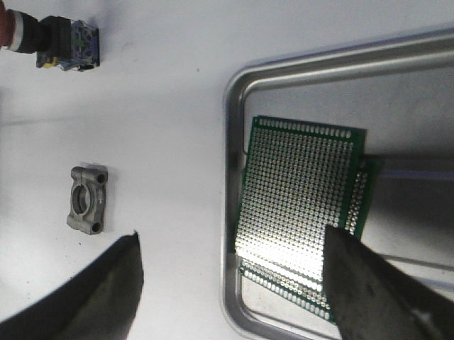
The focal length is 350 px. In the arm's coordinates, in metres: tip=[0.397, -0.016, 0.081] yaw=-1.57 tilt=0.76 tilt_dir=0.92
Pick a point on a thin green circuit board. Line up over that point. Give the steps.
Thin green circuit board: at (308, 180)
Going straight down, the gripper lands at: (321, 233)
Error right in the image ~ -0.005 m
Error up in the image ~ 0.026 m
Image right, in the arm's axes = (cos(yaw), sin(yaw)) = (cos(-1.57), sin(-1.57)) = (0.001, -1.000)
Image up, in the arm's axes = (-sin(yaw), cos(yaw)) = (1.000, 0.001)
Move = error right * image right + error up * image up = -0.005 * (0.001, -1.000) + 0.026 * (1.000, 0.001) = (0.026, 0.005) m
Goal = tip + move = (0.397, -0.016) + (0.026, 0.005) = (0.423, -0.011) m
Distance to move = sqrt(0.026**2 + 0.005**2) = 0.026 m
Lined up to begin with (within 0.02 m)? 0.026 >= 0.02, so no
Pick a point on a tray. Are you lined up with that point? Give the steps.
Tray: at (390, 88)
Going straight down, the gripper lands at: (321, 233)
Error right in the image ~ 0.036 m
Error up in the image ~ 0.066 m
Image right, in the arm's axes = (cos(yaw), sin(yaw)) = (cos(-1.57), sin(-1.57)) = (0.001, -1.000)
Image up, in the arm's axes = (-sin(yaw), cos(yaw)) = (1.000, 0.001)
Move = error right * image right + error up * image up = 0.036 * (0.001, -1.000) + 0.066 * (1.000, 0.001) = (0.066, -0.036) m
Goal = tip + move = (0.397, -0.016) + (0.066, -0.036) = (0.463, -0.052) m
Distance to move = sqrt(0.066**2 + (-0.036)**2) = 0.075 m
Lined up (within 0.02 m)? 0.075 >= 0.02, so no
